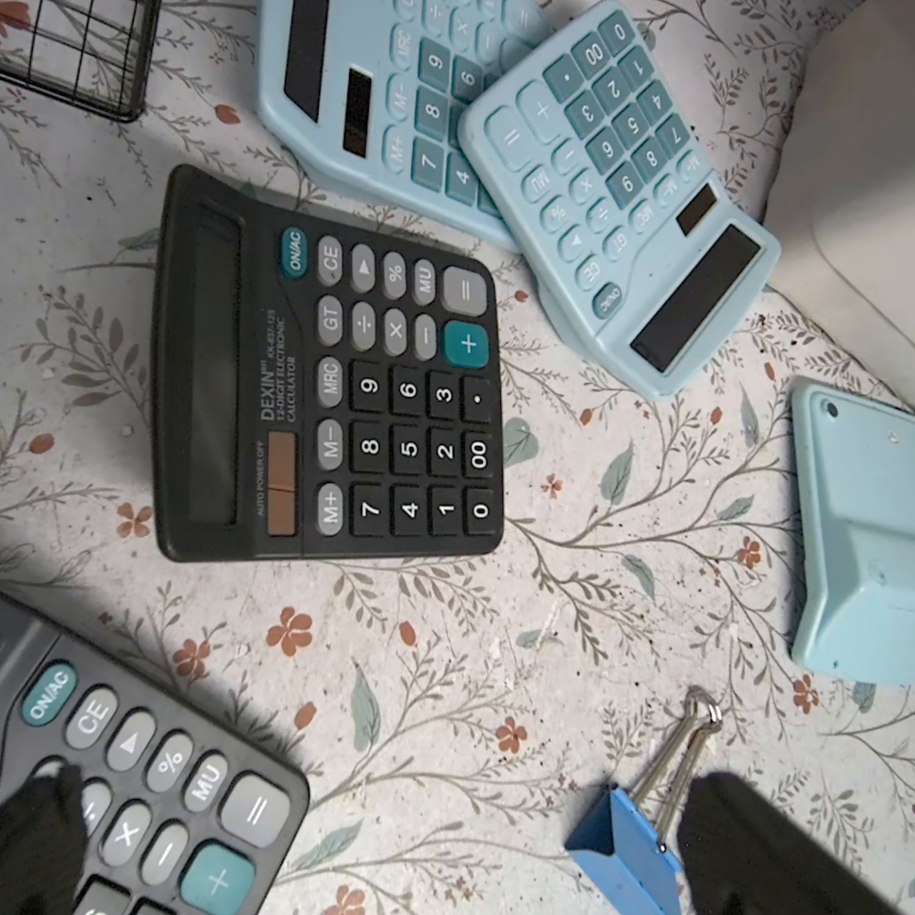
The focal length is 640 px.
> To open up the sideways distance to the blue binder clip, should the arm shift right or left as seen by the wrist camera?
left
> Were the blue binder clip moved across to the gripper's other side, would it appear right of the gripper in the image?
no
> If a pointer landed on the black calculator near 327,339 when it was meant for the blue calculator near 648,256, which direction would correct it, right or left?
right
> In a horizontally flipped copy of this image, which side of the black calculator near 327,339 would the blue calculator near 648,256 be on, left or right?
left
